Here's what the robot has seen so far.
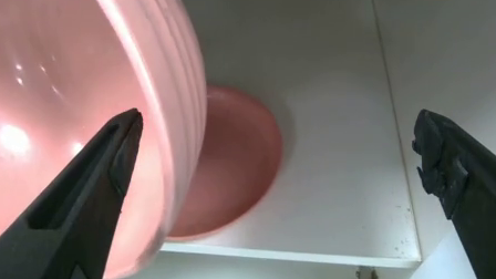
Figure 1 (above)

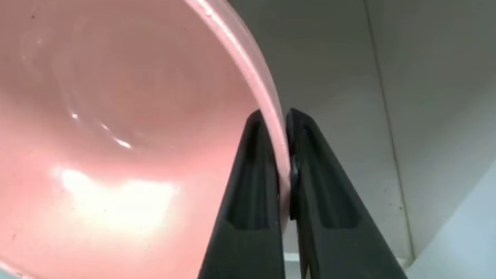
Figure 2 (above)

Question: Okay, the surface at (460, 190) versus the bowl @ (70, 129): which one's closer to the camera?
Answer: the bowl @ (70, 129)

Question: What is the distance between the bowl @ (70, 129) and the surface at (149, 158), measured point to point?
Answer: 3.7 cm

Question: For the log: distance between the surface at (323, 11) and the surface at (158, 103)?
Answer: 31.7 cm

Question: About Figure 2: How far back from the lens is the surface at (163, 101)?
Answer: 15.0 cm

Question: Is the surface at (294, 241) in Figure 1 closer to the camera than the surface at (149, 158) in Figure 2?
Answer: no

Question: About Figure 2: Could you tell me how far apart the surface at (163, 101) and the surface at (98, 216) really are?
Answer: 6.0 cm

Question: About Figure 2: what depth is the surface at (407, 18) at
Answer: 27.2 cm

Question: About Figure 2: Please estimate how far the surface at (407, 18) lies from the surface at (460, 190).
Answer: 14.8 cm

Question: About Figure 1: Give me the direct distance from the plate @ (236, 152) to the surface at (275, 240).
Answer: 7.9 cm

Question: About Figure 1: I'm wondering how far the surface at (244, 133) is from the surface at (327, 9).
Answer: 20.9 cm

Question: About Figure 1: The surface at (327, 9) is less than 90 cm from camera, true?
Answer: yes

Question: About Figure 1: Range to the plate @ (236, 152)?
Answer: 30.5 cm

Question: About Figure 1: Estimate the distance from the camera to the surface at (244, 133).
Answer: 31.3 cm

